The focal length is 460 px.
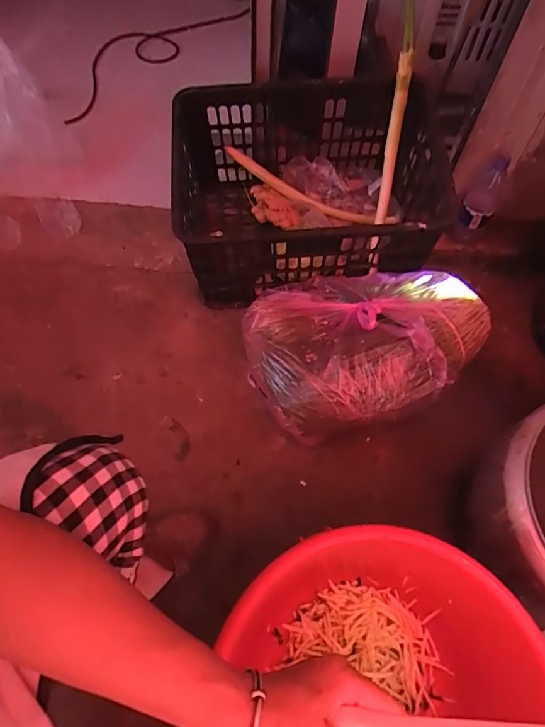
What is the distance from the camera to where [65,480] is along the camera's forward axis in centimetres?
35.8

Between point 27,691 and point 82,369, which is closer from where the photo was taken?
point 27,691

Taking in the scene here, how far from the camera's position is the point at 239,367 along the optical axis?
0.950 meters

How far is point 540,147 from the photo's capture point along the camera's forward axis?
0.866 metres

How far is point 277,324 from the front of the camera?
790 millimetres

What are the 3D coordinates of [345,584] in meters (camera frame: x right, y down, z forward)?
(0.119, 0.359, 0.755)

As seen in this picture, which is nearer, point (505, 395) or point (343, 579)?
point (343, 579)

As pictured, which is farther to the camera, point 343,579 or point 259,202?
point 259,202

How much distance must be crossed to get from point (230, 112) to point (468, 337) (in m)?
0.583

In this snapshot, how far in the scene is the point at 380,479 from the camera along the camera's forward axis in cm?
88.3

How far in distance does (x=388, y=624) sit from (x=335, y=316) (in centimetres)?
49.7

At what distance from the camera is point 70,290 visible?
3.235ft

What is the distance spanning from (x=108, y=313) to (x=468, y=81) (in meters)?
1.005

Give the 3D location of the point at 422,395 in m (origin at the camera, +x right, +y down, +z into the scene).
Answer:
(0.240, 0.051, 0.744)

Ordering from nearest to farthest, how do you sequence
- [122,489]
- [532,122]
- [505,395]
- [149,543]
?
1. [122,489]
2. [149,543]
3. [532,122]
4. [505,395]

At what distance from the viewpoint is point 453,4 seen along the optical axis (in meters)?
0.980

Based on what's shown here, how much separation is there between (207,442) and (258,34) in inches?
26.91

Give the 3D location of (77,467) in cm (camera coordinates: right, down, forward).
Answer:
(-15.5, 8.2, 36.9)

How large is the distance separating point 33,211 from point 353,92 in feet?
2.442

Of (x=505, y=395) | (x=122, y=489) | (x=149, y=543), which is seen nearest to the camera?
(x=122, y=489)

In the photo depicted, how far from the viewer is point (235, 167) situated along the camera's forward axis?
1.023m

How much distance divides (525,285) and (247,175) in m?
0.668

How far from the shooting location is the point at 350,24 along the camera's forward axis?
0.803 m
